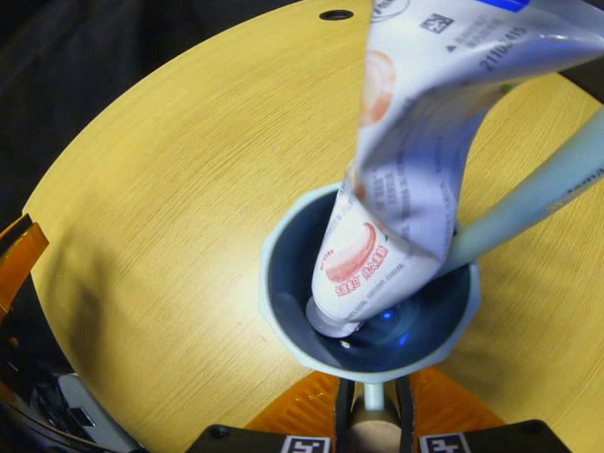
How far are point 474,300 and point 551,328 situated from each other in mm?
156

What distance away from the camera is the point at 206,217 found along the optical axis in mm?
249

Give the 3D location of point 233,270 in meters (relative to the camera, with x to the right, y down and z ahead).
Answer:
(-0.056, 0.038, 0.226)

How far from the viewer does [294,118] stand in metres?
0.271

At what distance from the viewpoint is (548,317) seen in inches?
5.87

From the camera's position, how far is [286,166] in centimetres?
25.0

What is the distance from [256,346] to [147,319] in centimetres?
11.4

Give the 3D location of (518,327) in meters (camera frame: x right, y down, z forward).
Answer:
(0.152, 0.084, 0.154)

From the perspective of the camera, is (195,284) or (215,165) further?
(215,165)

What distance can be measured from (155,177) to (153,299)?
141 millimetres

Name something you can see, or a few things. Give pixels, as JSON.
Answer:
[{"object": "cup", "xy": [267, 282]}, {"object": "toothpaste", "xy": [428, 111]}, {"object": "pale toothbrush handle", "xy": [554, 174]}]

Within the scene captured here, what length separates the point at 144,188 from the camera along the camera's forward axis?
0.926ft

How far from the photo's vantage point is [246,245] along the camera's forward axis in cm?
23.1

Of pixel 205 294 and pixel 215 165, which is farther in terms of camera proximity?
pixel 215 165

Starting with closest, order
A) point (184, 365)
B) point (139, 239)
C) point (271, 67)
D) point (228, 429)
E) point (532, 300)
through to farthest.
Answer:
point (228, 429) → point (532, 300) → point (184, 365) → point (139, 239) → point (271, 67)

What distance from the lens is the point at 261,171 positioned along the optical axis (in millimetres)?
254

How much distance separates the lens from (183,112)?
314 millimetres

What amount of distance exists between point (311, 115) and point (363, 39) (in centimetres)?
18.6
